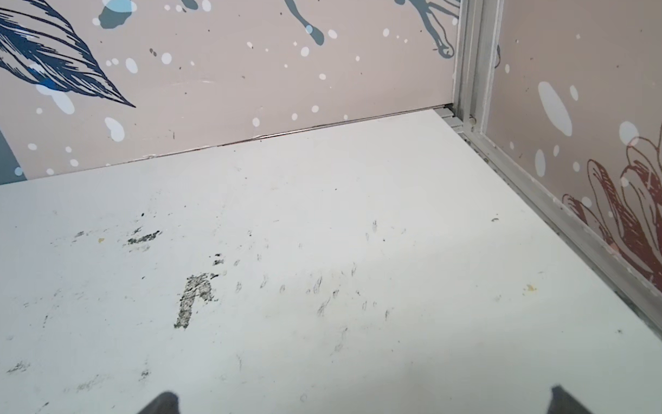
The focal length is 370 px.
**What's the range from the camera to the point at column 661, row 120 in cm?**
Depth: 24.8 cm.

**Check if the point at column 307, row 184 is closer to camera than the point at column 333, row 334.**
no

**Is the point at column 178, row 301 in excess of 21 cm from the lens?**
yes

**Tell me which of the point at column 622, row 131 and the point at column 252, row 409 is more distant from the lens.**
The point at column 622, row 131 sits farther back.

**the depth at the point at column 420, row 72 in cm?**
Around 48.5 cm.

